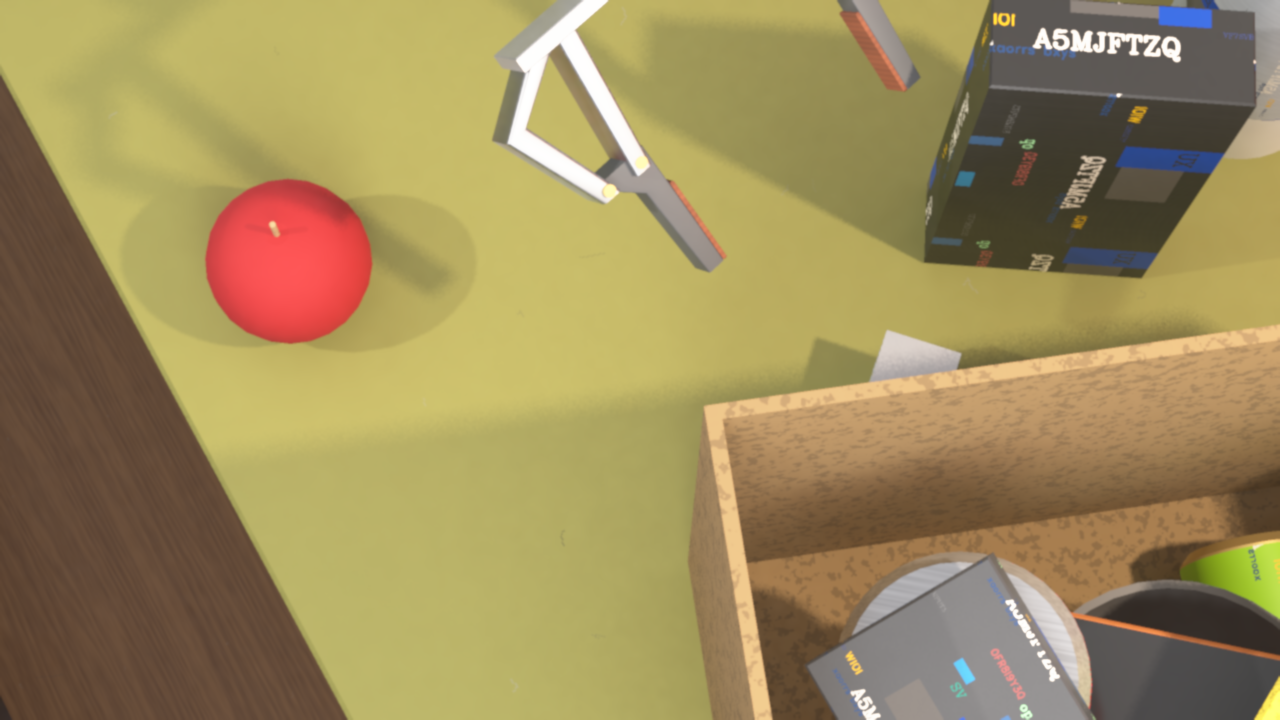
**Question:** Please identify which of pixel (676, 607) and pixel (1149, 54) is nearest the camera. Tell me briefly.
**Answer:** Pixel (1149, 54) is nearer the lens.

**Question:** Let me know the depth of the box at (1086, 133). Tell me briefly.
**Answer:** It's about 29.5 inches away.

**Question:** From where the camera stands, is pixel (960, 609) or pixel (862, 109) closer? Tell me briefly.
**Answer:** Pixel (960, 609) is nearer the lens.

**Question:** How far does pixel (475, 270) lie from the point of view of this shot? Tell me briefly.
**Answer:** 34.7 inches.

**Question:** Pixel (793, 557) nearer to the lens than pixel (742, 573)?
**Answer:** no

